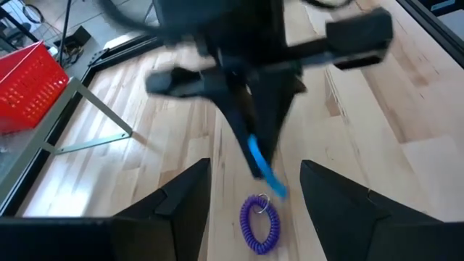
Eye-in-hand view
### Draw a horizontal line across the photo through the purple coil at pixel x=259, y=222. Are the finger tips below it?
No.

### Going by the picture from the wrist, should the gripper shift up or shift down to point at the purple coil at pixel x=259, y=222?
Down.

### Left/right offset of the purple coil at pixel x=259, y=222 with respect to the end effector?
Right 1.7 cm.

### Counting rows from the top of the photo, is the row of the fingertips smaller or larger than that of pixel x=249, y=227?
Smaller.

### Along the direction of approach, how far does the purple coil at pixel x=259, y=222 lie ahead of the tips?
10.8 cm.

